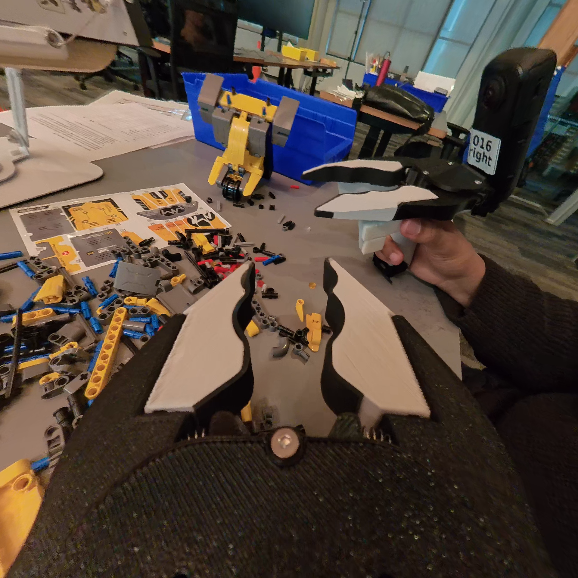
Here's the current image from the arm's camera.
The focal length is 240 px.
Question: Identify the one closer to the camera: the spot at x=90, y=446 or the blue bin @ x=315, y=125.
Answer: The spot at x=90, y=446

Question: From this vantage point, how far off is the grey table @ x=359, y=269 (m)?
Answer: 0.313 metres

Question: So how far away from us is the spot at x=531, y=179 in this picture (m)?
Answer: 4.030 metres

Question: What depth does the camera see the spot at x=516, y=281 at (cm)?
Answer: 26.8 centimetres

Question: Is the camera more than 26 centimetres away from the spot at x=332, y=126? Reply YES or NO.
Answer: YES

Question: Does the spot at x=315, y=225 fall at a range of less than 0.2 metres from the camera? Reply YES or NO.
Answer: NO

